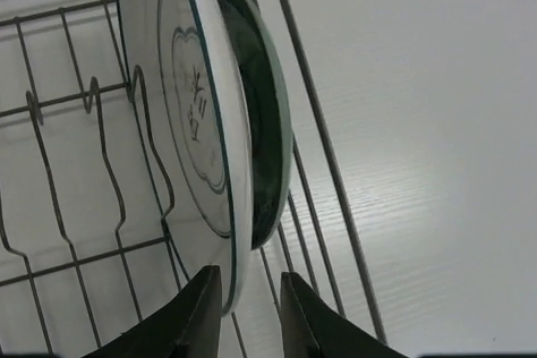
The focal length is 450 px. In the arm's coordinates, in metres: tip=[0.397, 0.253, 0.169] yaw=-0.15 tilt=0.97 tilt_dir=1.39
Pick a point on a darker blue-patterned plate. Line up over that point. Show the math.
Darker blue-patterned plate: pixel (267, 131)
Going straight down, the gripper lands at: (239, 274)
Offset right in the image ≈ 0.011 m
Offset up in the image ≈ 0.064 m
Image right, in the arm's axes = (cos(yaw), sin(yaw)) = (cos(-0.15), sin(-0.15)) = (0.989, -0.149)
Image up, in the arm's axes = (-sin(yaw), cos(yaw)) = (0.149, 0.989)
Move = offset right × image right + offset up × image up = 0.011 × (0.989, -0.149) + 0.064 × (0.149, 0.989) = (0.020, 0.062) m
New position = tip + move = (0.397, 0.253) + (0.020, 0.062) = (0.417, 0.315) m
Distance to move = √(0.020² + 0.062²) = 0.065 m
Lined up to begin with (within 0.02 m)? 0.065 ≥ 0.02, so no
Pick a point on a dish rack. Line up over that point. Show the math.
Dish rack: pixel (33, 188)
Going straight down, the gripper lands at: (239, 274)
Offset right in the image ≈ -0.145 m
Offset up in the image ≈ 0.062 m
Image right, in the arm's axes = (cos(yaw), sin(yaw)) = (cos(-0.15), sin(-0.15)) = (0.989, -0.149)
Image up, in the arm's axes = (-sin(yaw), cos(yaw)) = (0.149, 0.989)
Move = offset right × image right + offset up × image up = -0.145 × (0.989, -0.149) + 0.062 × (0.149, 0.989) = (-0.134, 0.083) m
New position = tip + move = (0.397, 0.253) + (-0.134, 0.083) = (0.263, 0.336) m
Distance to move = √((-0.134)² + 0.083²) = 0.158 m
Lined up to begin with (within 0.02 m)? 0.158 ≥ 0.02, so no
